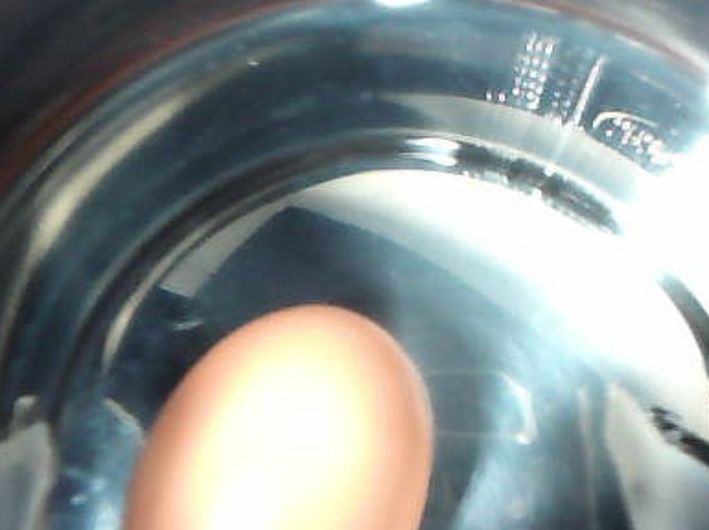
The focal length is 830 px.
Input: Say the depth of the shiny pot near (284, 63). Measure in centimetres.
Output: 14.2 centimetres.
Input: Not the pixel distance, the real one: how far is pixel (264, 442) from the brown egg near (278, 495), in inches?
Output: 0.3 inches.
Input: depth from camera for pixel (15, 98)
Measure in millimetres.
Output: 126 millimetres.
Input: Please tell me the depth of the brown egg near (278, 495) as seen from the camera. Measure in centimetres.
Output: 10.7 centimetres.
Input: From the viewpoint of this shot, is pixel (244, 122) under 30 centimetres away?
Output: Yes.
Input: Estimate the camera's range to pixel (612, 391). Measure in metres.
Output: 0.150 metres.
